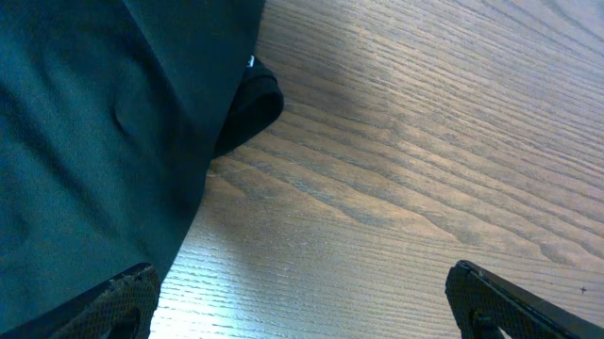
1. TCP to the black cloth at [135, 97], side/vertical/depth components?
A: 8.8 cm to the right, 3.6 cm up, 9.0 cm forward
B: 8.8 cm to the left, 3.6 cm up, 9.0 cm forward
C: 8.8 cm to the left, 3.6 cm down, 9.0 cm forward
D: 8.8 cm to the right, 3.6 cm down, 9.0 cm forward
B
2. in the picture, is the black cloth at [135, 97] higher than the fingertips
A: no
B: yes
B
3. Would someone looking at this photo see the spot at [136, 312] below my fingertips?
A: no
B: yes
B
